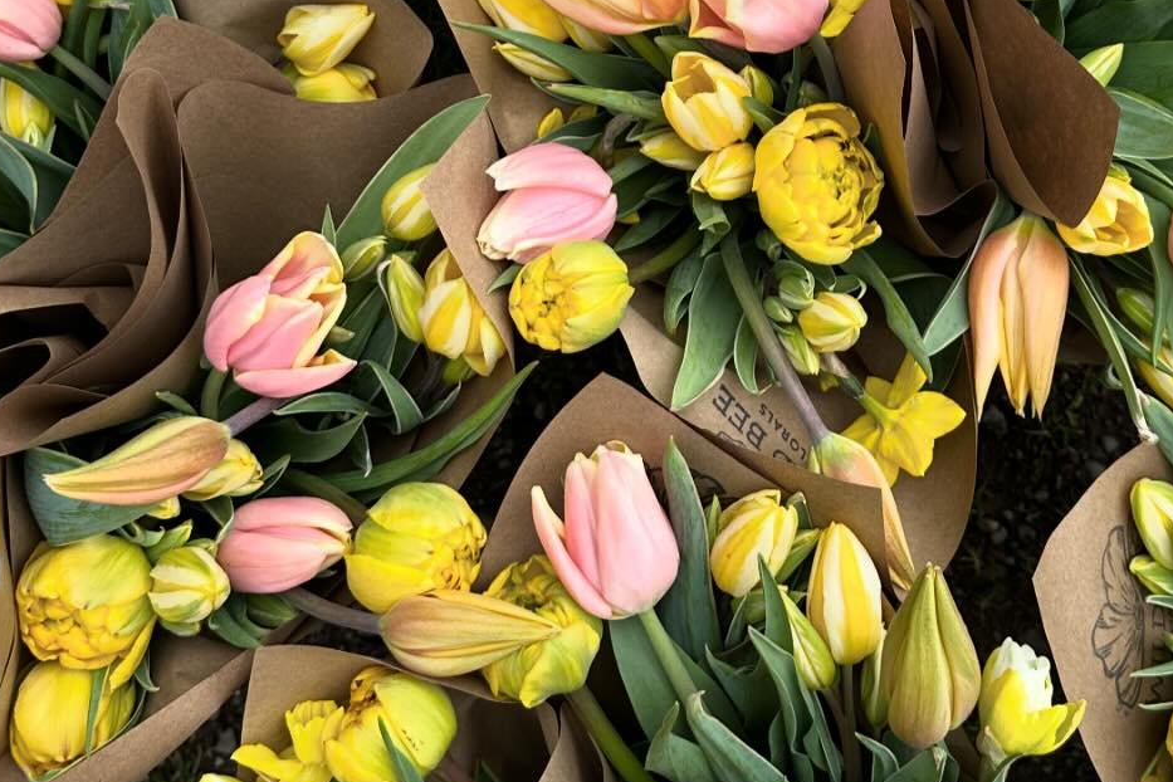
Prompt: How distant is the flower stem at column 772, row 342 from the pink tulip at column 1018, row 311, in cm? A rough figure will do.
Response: roughly 8 centimetres

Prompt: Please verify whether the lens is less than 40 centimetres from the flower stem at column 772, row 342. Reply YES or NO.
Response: NO

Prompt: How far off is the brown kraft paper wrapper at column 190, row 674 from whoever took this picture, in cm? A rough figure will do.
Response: It's 77 centimetres away.

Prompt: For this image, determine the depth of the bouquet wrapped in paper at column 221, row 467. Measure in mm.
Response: 742 millimetres from the camera.

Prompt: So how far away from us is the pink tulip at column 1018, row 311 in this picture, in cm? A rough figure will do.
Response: Approximately 78 centimetres.

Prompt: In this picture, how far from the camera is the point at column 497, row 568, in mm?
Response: The point at column 497, row 568 sits about 770 millimetres away.

